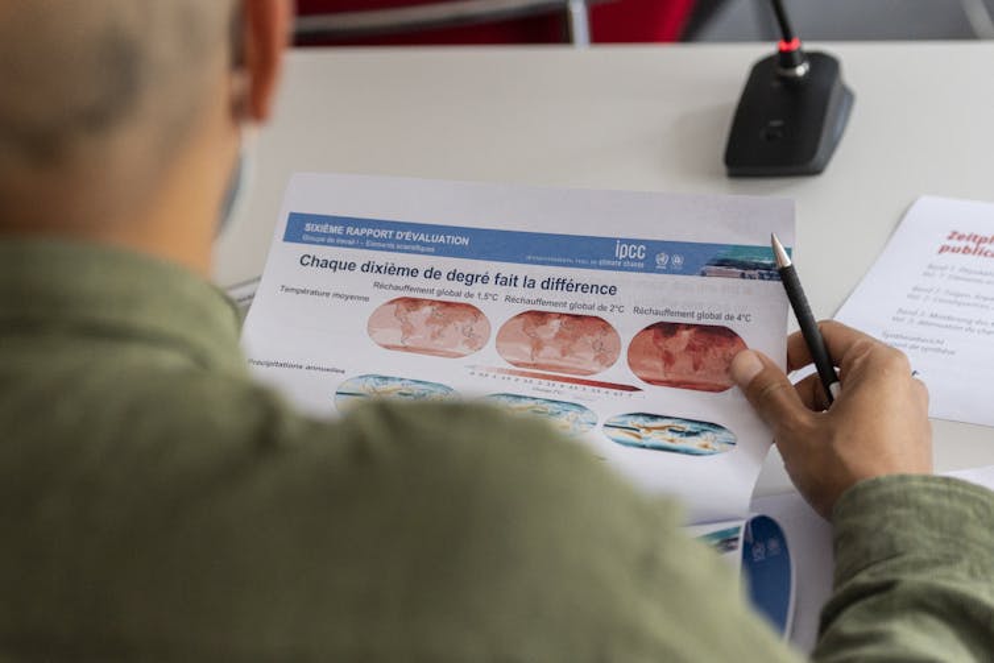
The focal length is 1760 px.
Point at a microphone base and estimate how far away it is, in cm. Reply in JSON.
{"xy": [789, 120], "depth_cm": 111.3}
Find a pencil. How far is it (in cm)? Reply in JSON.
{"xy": [806, 320], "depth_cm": 93.5}
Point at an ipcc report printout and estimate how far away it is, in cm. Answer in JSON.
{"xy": [535, 313], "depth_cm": 98.9}
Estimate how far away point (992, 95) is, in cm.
112.6
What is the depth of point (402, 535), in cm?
62.8
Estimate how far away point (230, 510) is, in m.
0.629
